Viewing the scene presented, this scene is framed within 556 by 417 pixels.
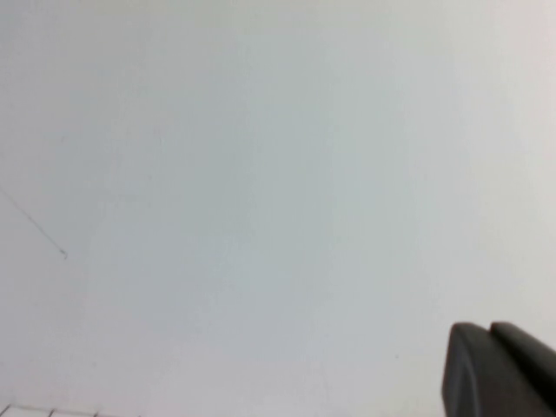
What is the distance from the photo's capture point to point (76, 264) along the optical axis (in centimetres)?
54.9

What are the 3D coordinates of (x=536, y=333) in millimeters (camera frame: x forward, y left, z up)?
(601, -294, -128)

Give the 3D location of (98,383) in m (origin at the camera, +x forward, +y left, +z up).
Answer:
(0.589, 0.197, -0.181)

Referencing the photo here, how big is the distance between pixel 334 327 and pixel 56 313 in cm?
30.0

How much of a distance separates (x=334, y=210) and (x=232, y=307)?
153 mm

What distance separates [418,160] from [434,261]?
112mm

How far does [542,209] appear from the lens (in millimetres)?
559

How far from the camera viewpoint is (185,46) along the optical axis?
496 mm

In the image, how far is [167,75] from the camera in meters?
0.50

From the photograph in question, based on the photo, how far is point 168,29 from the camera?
1.612ft

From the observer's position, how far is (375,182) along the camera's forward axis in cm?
54.1

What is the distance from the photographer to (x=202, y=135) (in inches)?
20.43

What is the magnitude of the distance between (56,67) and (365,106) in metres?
0.29

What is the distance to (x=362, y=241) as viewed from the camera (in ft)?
1.83

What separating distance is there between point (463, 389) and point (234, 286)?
0.47m

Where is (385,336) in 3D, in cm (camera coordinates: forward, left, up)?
(59.3, -12.2, -13.1)

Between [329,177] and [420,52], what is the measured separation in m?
0.15

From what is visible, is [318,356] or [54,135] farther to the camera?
[318,356]

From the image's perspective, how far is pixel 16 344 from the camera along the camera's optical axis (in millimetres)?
570

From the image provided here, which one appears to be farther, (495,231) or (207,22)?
(495,231)

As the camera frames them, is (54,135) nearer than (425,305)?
Yes
